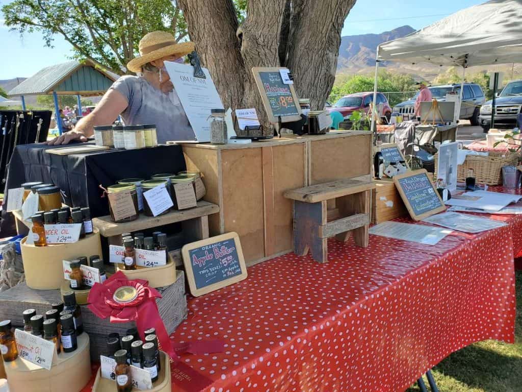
From the image, estimate how long the handwritten price tag at (x=35, y=349) really is. I need it in meters. Answer: 0.10 metres
What depth would a depth sensor at the camera report for the handwritten price tag at (x=35, y=349)? I need it in meters. Answer: 1.29 metres
